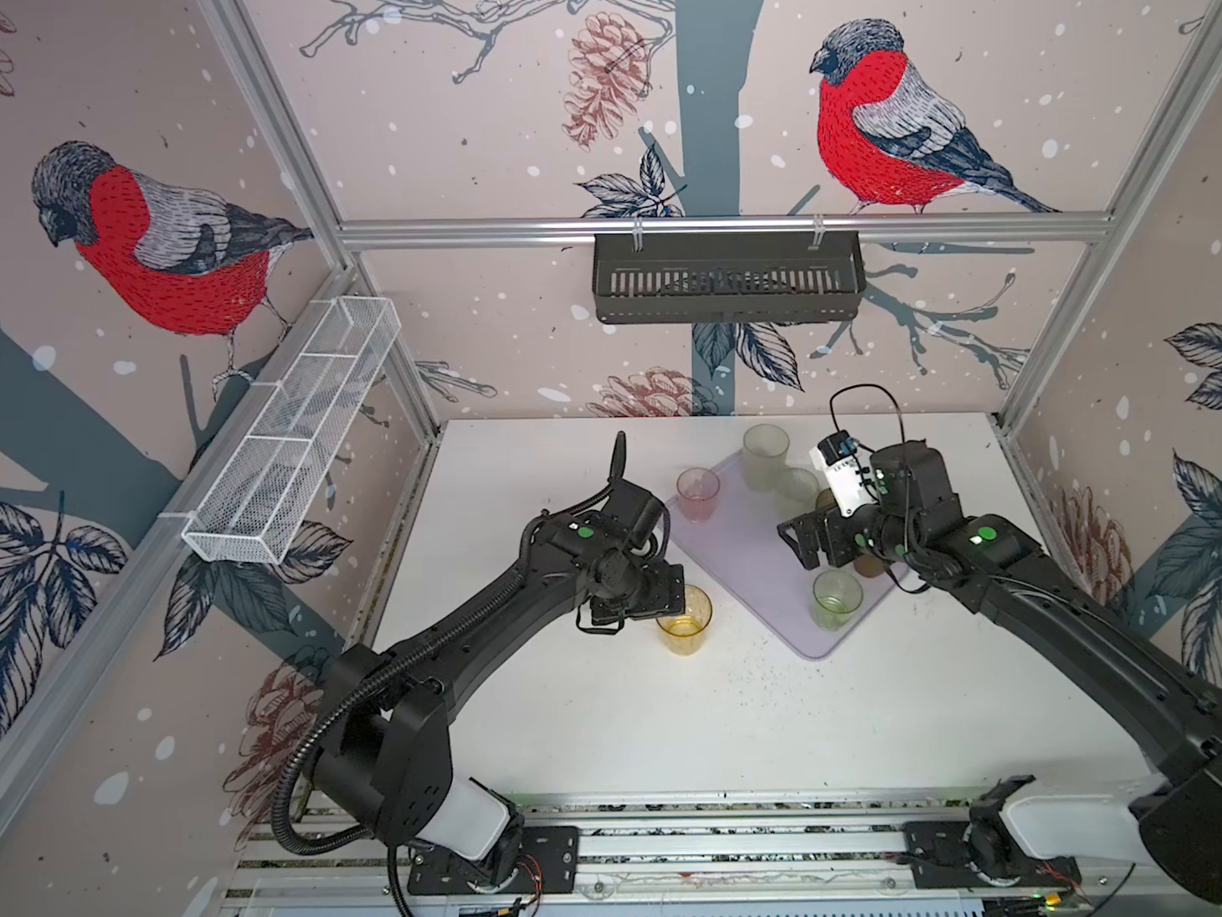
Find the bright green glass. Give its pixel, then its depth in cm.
(837, 596), 95.8 cm
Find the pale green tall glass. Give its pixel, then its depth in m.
(763, 442), 1.058 m
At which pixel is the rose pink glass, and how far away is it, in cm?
(696, 486), 107.5 cm
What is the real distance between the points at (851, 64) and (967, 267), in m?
0.38
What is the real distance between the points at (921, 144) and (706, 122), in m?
0.31
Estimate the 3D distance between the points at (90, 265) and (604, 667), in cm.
73.8
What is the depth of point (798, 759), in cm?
83.4
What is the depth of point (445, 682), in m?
0.45
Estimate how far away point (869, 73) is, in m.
0.81
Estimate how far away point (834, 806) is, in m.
0.81
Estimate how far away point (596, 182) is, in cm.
91.9
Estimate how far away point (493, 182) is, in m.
0.91
